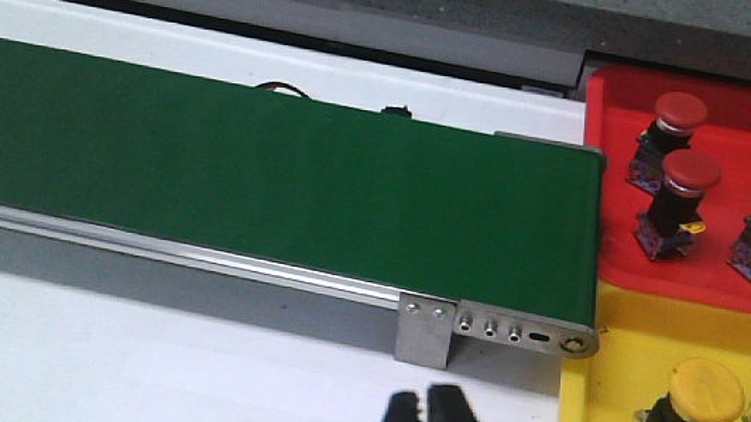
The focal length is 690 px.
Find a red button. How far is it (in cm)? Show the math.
Pixel: (692, 170)
Edge pixels: (663, 160), (719, 179)
Apparent span = √((719 − 663)² + (179 − 160)²) = 59 px
Physical span ≈ 3.7 cm
Distance from the camera = focal length × physical span ÷ apparent span = 690 × 3.7 ÷ 59 = 43.3 cm
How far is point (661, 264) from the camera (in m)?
0.505
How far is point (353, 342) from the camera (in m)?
0.449
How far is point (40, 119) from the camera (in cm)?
45.6
